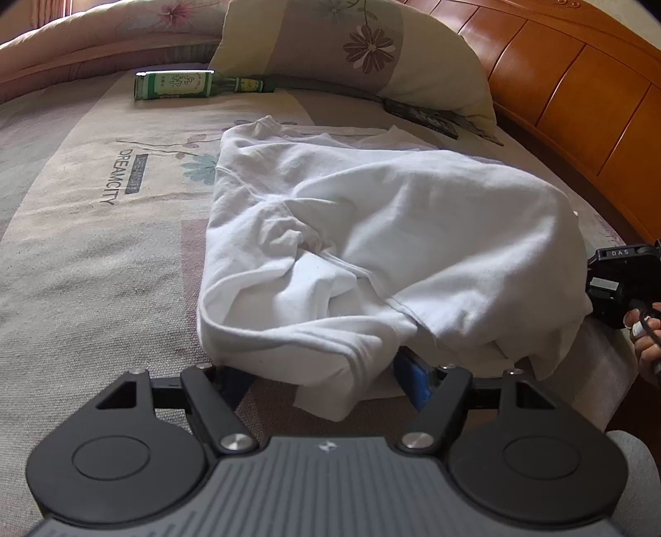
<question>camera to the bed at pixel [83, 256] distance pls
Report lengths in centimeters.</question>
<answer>Roughly 16.4 centimeters.</answer>
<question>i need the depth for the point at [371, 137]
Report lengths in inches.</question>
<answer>About 14.3 inches from the camera.</answer>
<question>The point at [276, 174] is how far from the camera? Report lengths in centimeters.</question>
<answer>Around 24.8 centimeters.</answer>
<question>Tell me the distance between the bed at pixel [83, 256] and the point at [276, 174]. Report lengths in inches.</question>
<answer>I'd say 6.6 inches.</answer>
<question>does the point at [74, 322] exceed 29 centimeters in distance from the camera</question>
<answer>Nope</answer>
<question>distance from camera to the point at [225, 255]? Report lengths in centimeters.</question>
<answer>About 15.2 centimeters from the camera.</answer>
